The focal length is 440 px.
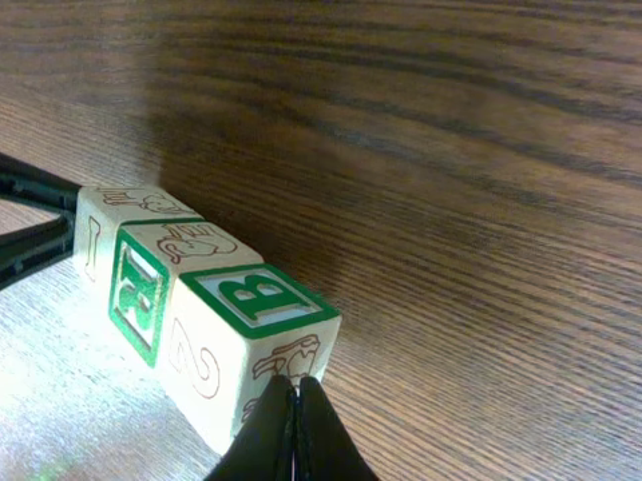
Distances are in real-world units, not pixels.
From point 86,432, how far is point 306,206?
17.4 centimetres

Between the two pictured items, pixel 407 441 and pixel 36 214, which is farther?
pixel 36 214

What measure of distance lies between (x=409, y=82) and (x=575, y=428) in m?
0.092

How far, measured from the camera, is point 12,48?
193 millimetres

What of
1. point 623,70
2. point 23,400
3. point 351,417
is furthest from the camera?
point 23,400

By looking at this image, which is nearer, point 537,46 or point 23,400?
point 537,46

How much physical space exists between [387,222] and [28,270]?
4.54 inches

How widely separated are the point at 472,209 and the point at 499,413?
5.2 cm

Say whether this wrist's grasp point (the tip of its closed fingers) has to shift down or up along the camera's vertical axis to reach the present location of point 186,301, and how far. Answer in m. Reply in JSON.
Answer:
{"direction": "up", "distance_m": 0.021}

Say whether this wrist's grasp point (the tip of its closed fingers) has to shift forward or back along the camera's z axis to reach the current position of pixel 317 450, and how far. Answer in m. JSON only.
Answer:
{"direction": "back", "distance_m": 0.033}

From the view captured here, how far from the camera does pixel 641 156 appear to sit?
92mm

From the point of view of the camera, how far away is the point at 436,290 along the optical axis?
0.380ft

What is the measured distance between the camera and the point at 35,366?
22.4 cm

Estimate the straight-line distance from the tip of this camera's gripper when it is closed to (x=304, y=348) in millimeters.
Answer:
11

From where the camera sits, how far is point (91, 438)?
0.207m

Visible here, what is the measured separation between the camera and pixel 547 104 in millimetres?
98

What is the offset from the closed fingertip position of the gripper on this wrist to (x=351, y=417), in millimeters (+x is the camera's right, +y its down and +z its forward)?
(16, 20, 39)

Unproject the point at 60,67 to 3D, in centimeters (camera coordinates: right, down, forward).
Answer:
(-11.2, -7.5, 17.8)

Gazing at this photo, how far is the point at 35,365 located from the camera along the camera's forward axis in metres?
0.224

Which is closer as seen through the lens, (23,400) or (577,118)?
(577,118)

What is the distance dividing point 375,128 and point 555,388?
7.7cm

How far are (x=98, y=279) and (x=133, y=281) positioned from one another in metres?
0.022

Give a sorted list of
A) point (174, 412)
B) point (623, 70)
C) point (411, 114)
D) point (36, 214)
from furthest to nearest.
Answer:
point (36, 214) > point (174, 412) > point (411, 114) > point (623, 70)

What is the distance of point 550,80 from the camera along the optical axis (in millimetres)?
97

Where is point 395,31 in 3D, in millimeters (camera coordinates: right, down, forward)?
(19, -53, 111)

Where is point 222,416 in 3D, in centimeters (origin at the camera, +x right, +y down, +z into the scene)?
(-2.1, 3.8, 9.2)

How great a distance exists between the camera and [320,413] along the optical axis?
0.074m
